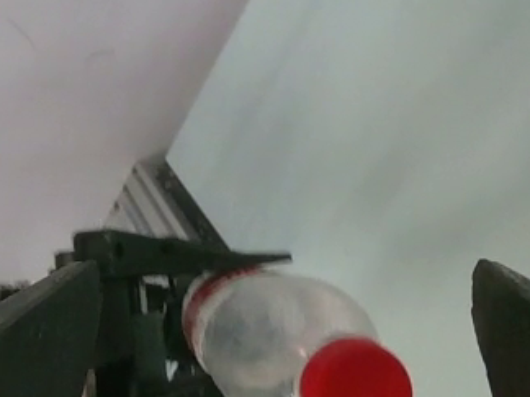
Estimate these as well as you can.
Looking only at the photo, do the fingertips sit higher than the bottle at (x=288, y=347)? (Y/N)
Y.
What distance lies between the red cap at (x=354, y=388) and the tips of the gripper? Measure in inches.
2.1 in.
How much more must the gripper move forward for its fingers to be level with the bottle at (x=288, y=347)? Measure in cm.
2.5 cm.
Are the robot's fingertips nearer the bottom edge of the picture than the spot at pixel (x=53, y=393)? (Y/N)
N.
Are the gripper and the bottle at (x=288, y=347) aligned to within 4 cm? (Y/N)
N.
